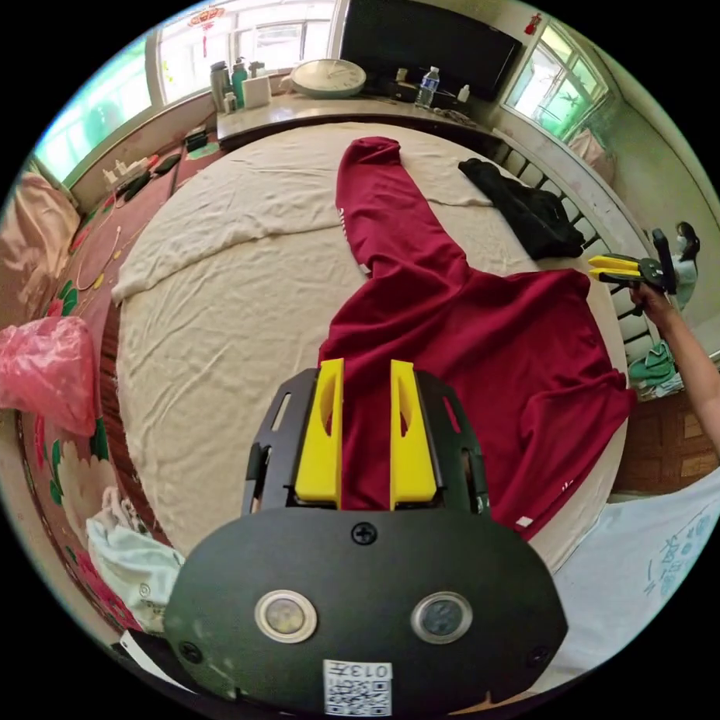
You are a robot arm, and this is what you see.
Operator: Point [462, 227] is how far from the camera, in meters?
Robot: 0.359 m
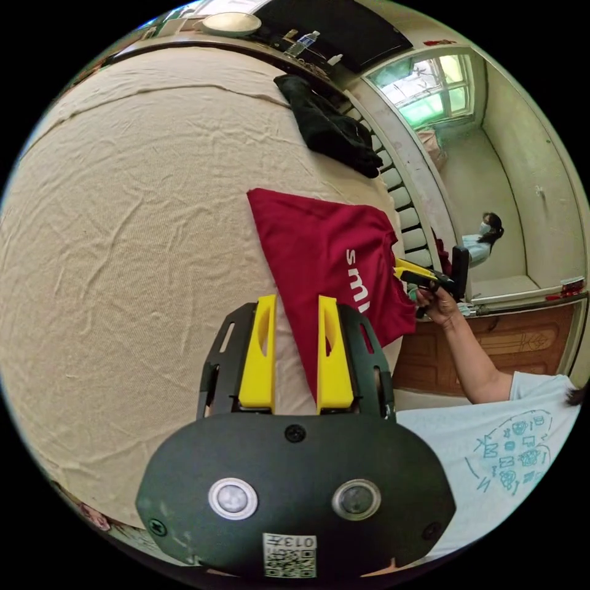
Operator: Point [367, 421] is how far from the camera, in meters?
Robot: 0.048 m
